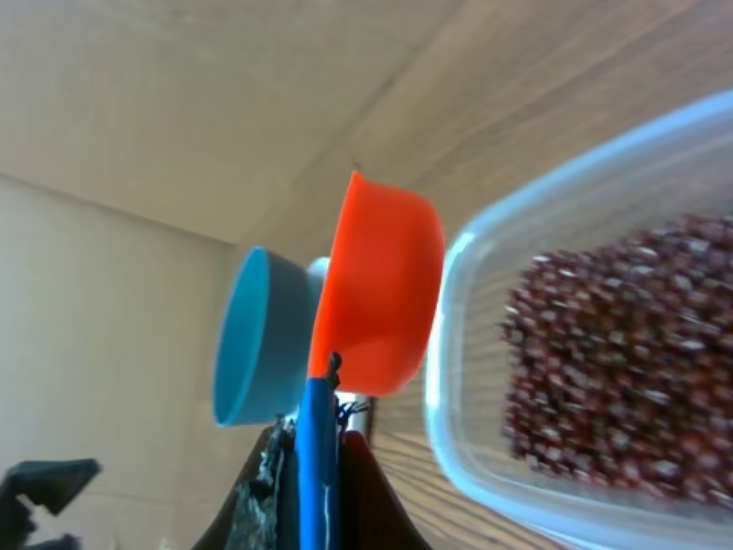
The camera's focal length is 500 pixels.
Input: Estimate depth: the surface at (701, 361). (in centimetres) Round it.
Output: 17
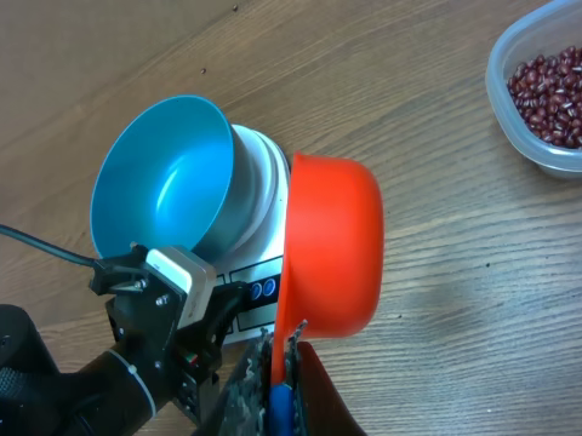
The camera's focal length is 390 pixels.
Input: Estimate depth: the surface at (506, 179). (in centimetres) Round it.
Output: 30
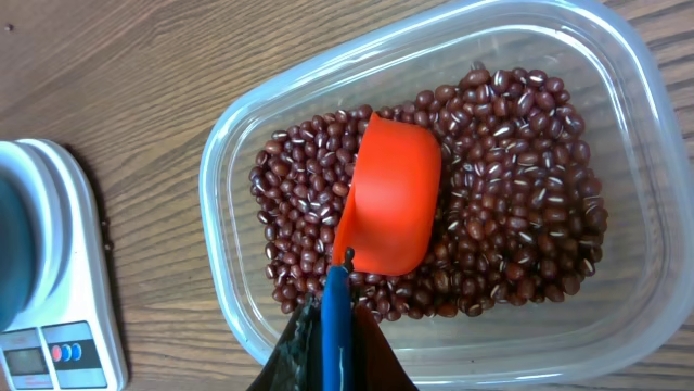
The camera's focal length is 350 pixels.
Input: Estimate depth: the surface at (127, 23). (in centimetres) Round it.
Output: 28
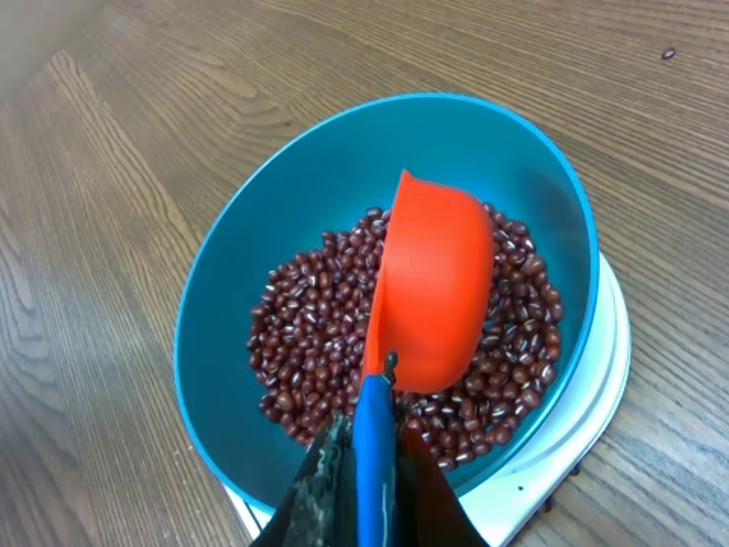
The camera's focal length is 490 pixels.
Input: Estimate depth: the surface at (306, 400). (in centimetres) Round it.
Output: 22
